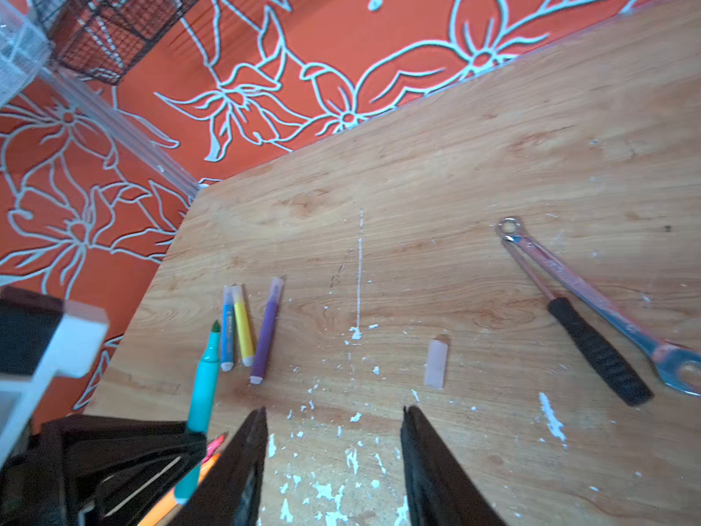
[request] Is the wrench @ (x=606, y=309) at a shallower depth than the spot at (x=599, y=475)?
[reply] no
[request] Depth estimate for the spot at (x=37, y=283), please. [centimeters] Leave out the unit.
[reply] 52.5
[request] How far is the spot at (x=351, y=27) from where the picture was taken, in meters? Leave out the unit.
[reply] 0.436
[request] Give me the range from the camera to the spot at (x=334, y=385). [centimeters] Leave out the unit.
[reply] 30.8
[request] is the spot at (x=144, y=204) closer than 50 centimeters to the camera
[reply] no
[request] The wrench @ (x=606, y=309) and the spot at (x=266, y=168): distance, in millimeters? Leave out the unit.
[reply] 601
